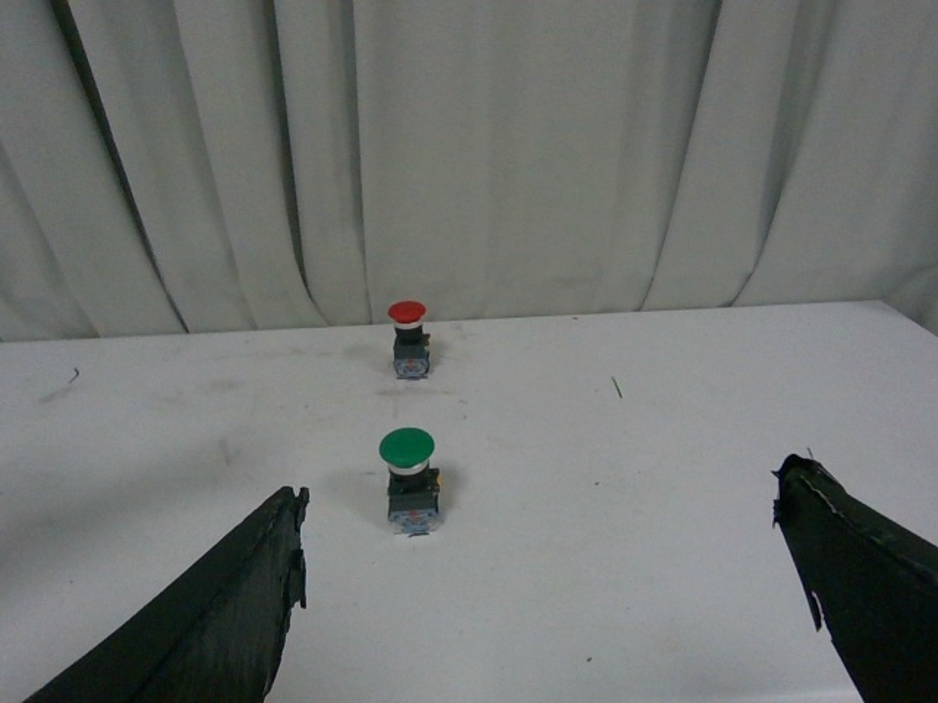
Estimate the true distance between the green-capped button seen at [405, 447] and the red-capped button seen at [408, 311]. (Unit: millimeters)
214 millimeters
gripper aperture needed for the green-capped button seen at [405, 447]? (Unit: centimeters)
3.7 centimeters
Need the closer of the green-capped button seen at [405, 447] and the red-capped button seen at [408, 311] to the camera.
the green-capped button
